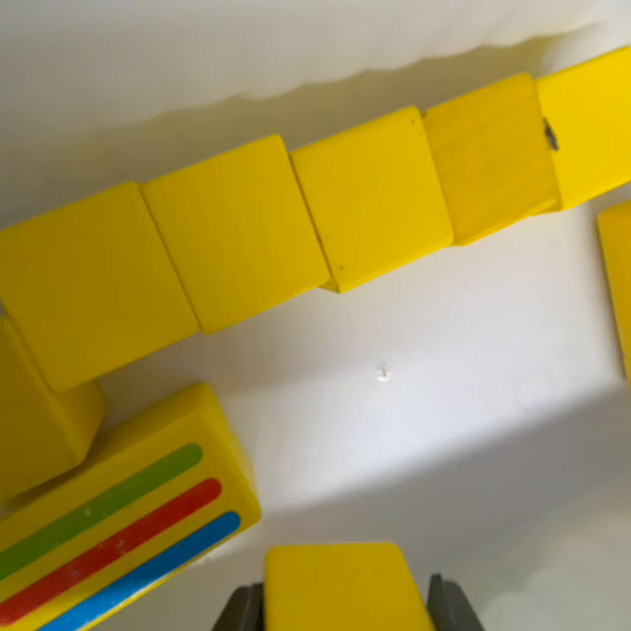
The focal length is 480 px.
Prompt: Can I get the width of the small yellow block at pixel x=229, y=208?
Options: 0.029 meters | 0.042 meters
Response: 0.029 meters

